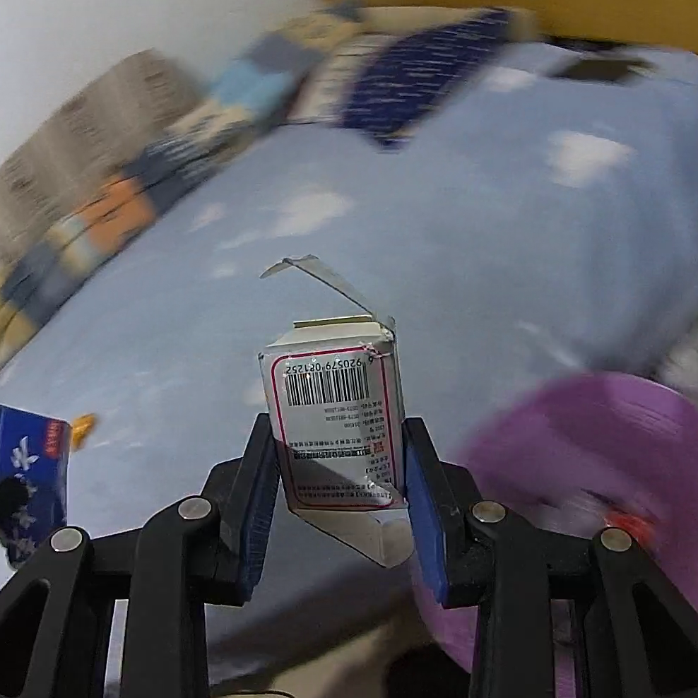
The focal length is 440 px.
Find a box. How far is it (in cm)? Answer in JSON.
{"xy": [330, 374], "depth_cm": 10.3}
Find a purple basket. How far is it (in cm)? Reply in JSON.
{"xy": [617, 435], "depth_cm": 26.3}
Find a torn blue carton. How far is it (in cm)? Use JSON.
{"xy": [27, 444], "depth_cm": 16.8}
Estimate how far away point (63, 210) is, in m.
1.060
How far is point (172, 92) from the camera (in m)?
1.033
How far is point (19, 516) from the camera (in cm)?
15.3
